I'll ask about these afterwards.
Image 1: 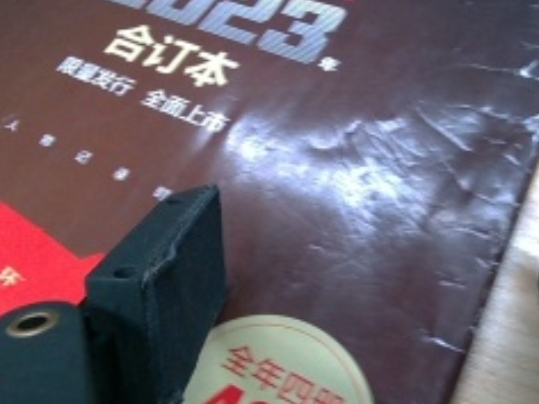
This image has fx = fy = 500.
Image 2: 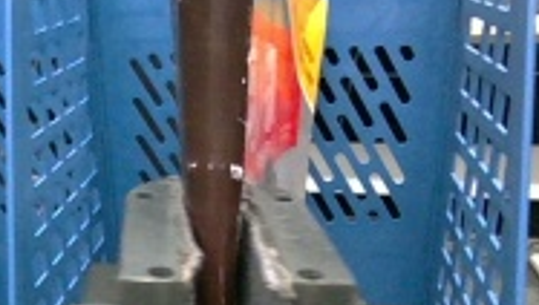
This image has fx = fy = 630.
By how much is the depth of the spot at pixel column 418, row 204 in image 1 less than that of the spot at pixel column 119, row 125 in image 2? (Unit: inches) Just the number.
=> 7.9
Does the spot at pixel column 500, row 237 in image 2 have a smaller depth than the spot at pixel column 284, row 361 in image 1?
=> no
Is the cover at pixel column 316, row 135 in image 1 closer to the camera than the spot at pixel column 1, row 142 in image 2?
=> yes
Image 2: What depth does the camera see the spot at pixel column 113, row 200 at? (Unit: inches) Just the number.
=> 12.5
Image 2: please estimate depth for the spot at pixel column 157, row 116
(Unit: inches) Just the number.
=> 12.3
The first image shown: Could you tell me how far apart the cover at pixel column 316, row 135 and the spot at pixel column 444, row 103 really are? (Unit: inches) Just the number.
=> 1.3
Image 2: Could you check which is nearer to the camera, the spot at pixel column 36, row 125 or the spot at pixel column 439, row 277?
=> spot at pixel column 36, row 125
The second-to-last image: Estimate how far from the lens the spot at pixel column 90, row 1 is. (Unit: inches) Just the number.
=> 6.3
